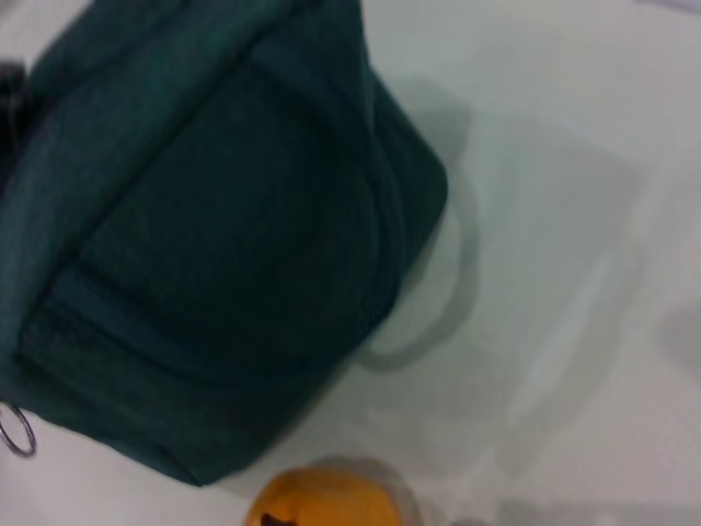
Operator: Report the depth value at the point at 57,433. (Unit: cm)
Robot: 42.4
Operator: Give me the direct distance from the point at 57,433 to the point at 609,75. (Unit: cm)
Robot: 40.1
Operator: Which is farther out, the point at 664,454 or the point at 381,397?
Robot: point at 381,397
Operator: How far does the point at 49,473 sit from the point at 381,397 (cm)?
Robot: 21.6
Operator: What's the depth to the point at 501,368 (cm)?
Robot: 35.3
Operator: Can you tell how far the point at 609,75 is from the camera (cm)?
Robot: 38.5
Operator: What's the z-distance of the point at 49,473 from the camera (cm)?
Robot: 41.3
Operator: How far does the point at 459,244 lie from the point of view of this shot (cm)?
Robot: 38.0
